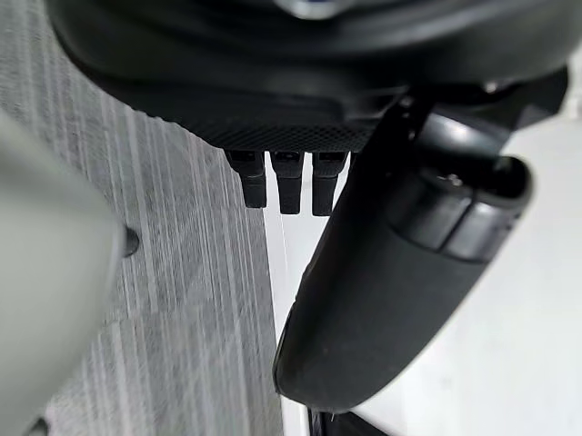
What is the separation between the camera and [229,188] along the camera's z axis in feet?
2.23

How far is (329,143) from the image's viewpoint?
3.06 inches

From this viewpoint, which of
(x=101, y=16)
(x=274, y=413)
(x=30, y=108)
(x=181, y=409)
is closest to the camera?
(x=101, y=16)

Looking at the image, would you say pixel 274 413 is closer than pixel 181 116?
No

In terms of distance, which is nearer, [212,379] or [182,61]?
[182,61]

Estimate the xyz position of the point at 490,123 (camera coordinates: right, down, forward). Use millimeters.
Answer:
(30, -17, 43)

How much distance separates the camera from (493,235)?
0.04 m

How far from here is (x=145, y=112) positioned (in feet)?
0.20

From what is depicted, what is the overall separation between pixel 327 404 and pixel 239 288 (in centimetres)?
63.6

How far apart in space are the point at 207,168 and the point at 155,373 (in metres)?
0.46

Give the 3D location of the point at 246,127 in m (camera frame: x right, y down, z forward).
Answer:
(-0.014, -0.026, 0.066)

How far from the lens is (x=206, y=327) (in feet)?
2.01

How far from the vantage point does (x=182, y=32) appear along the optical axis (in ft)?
0.13

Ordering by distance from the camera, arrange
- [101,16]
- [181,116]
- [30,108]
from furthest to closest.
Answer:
[30,108] → [181,116] → [101,16]

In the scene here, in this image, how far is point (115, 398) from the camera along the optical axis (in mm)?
501

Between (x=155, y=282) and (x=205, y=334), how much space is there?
0.16m

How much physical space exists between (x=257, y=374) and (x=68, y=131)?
2.152ft

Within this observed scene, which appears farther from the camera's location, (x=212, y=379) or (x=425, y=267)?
(x=212, y=379)

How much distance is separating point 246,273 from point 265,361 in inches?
9.03

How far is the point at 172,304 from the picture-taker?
0.57 meters

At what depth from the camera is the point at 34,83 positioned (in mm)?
472

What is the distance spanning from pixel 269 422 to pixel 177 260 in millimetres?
474

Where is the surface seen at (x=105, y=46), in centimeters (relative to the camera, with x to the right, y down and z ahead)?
(-3.3, -3.1, 4.5)
